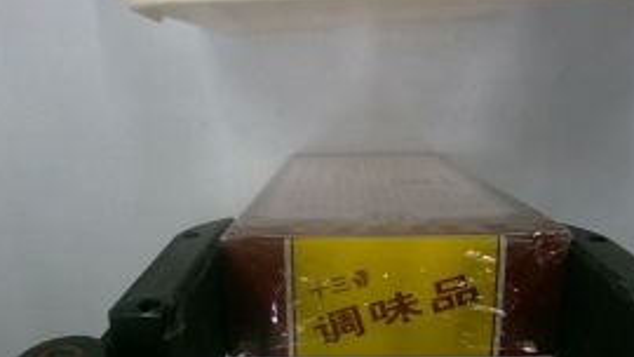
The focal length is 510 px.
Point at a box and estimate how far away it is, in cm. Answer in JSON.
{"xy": [393, 261], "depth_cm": 8.1}
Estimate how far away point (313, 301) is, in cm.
8.3
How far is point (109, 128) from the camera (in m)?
0.201
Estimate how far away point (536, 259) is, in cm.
8.3
